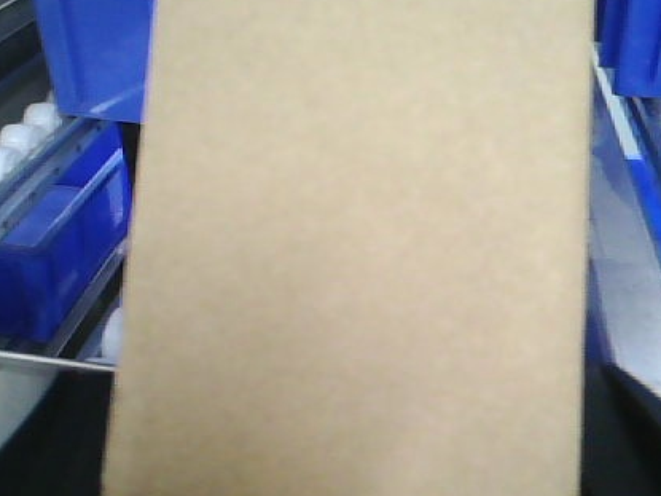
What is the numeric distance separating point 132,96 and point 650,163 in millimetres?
381

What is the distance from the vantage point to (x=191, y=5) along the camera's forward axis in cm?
9.0

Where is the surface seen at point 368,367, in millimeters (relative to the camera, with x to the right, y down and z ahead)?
(4, 13, 86)

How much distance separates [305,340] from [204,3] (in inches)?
1.58

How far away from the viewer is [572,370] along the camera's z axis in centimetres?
8.7

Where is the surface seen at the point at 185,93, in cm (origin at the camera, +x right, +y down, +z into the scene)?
(-1.6, -1.8, 8.9)

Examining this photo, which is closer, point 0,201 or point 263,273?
point 263,273

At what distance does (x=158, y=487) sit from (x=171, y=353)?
1.4 centimetres

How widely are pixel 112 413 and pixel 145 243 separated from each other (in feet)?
0.061

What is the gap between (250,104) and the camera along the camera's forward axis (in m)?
0.088

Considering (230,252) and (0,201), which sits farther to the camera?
(0,201)

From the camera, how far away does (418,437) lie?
0.283 ft

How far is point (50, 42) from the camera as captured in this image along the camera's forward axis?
0.534 m

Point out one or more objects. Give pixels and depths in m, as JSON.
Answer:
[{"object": "cardboard box", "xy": [351, 216], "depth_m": 0.087}]

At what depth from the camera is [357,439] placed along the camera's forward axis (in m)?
0.087

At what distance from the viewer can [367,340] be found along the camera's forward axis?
8.6 cm

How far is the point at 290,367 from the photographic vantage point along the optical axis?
0.086 m

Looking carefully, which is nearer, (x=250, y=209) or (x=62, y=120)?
(x=250, y=209)
